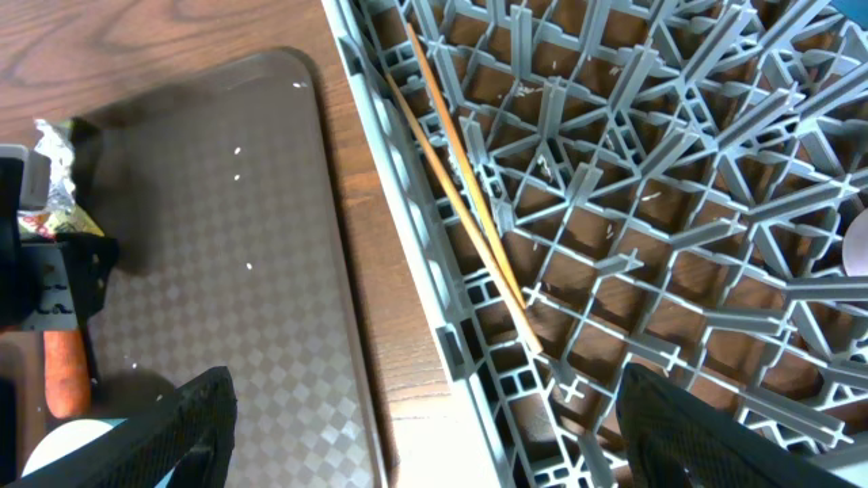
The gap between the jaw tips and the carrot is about 0.42 meters.
